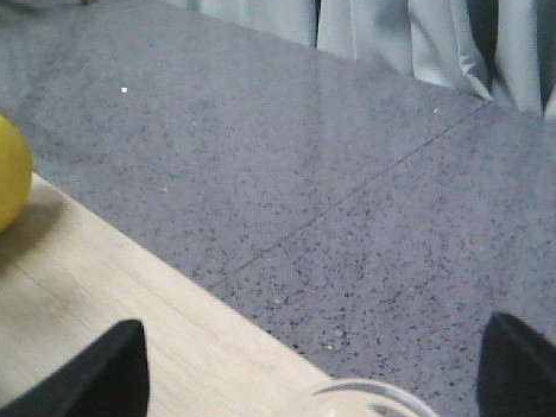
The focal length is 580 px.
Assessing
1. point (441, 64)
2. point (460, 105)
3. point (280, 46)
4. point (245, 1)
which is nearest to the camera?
point (460, 105)

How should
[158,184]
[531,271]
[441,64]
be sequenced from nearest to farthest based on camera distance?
[531,271] → [158,184] → [441,64]

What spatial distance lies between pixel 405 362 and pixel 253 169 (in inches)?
7.42

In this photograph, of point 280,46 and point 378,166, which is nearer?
point 378,166

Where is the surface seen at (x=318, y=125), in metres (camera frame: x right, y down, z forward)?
(0.032, -0.066, 0.459)

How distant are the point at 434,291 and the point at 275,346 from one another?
0.319ft

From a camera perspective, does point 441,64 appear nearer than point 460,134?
No

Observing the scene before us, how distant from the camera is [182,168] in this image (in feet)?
1.335

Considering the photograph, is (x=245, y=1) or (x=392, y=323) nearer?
(x=392, y=323)

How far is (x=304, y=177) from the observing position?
39.3 centimetres

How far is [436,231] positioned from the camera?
34.0 centimetres

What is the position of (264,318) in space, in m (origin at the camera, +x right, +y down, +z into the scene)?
(-0.006, 0.054, 0.285)

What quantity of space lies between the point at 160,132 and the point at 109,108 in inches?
2.57

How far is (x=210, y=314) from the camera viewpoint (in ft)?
0.863

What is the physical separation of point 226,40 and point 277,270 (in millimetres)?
381

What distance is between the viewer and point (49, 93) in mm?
519

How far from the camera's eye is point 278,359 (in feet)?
0.788

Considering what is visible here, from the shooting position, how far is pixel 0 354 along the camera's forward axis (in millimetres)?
249

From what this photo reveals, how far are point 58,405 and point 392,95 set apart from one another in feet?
1.489

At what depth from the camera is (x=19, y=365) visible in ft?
0.802

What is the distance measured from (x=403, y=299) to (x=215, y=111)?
25.7 cm

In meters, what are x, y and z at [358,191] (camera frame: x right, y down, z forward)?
(0.052, -0.011, 0.377)

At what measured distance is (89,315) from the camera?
0.265 meters
